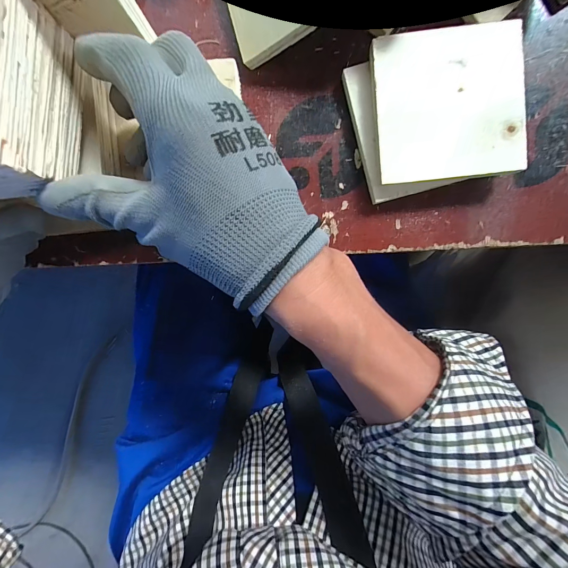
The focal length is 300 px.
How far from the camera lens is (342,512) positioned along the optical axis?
0.840ft

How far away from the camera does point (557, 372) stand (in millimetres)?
364

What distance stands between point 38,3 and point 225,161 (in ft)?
0.427

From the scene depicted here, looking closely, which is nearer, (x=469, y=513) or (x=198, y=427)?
(x=469, y=513)

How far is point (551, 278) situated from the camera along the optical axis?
1.249 feet

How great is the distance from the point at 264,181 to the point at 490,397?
6.40 inches

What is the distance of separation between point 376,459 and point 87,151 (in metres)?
0.255

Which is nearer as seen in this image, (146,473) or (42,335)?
(146,473)

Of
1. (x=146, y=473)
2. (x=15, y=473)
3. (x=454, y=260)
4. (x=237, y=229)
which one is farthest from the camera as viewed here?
(x=15, y=473)

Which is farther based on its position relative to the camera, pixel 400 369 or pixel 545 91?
pixel 545 91

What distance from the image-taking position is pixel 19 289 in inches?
35.36

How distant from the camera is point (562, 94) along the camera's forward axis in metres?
0.204

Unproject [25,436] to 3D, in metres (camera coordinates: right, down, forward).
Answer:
(-0.834, 0.493, 0.981)

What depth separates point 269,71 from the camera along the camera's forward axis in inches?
8.36

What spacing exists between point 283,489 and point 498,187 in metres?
0.294

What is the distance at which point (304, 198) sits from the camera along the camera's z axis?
0.721 ft

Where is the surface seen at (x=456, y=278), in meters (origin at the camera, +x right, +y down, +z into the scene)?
(0.330, -0.011, 0.582)

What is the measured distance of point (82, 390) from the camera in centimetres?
92.7

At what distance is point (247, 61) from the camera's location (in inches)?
8.12

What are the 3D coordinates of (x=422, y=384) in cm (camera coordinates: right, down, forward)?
(7.2, 5.2, 15.8)

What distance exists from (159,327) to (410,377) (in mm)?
288

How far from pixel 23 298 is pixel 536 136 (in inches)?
47.04

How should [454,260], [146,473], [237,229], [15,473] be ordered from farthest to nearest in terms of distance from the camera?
[15,473] > [454,260] > [146,473] > [237,229]
